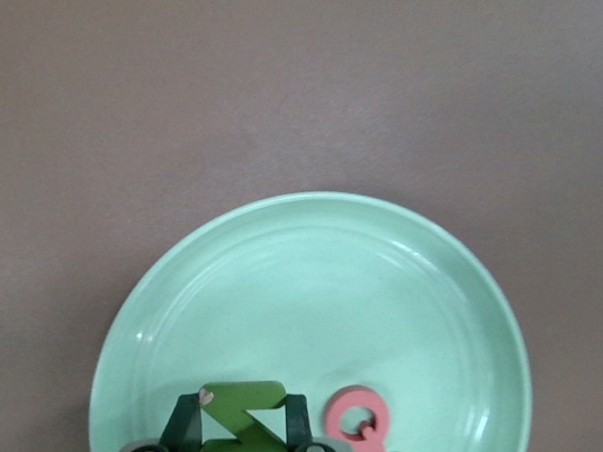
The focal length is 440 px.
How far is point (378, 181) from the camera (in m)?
0.217
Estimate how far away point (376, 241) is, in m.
0.206
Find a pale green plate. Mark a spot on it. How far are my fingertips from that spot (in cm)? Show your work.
Where the fingertips would meet: at (241, 417), depth: about 16.4 cm
Pale green plate: at (316, 291), depth: about 21.2 cm
Forward = object depth - fingertip depth = 21.2 - 16.4 = 4.8 cm
Right of the fingertips: about 3.3 cm
Down from the fingertips: about -4.4 cm
Straight-line distance = sqrt(forward^2 + right^2 + down^2) = sqrt(4.8^2 + 3.3^2 + (-4.4)^2) = 7.3 cm
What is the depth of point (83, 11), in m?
0.197
